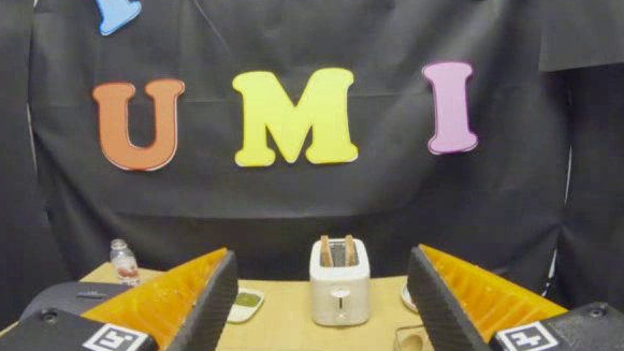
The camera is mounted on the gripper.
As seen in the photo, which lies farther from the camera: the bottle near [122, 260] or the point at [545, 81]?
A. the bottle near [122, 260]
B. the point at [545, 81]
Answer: B.
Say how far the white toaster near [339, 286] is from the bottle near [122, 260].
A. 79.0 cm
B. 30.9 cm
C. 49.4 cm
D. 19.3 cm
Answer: C.
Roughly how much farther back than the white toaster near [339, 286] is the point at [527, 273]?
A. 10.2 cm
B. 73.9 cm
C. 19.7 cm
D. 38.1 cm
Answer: D.
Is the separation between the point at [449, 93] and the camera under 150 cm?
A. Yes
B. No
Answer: A.
